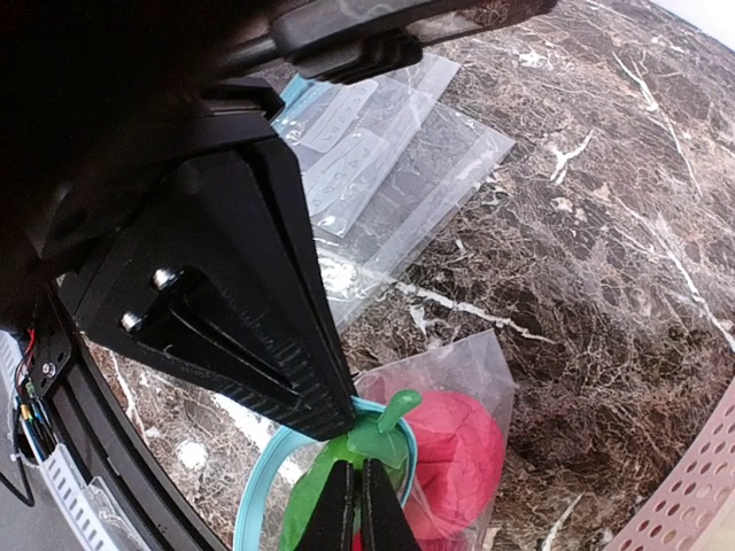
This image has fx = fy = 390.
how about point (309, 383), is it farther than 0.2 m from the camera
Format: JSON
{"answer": false}
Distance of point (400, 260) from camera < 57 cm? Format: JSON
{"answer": true}
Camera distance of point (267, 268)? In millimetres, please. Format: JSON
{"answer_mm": 82}
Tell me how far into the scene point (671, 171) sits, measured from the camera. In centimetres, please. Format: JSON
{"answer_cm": 23.8}
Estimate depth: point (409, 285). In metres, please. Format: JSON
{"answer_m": 0.251}
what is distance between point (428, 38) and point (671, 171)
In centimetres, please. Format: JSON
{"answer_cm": 28.8}
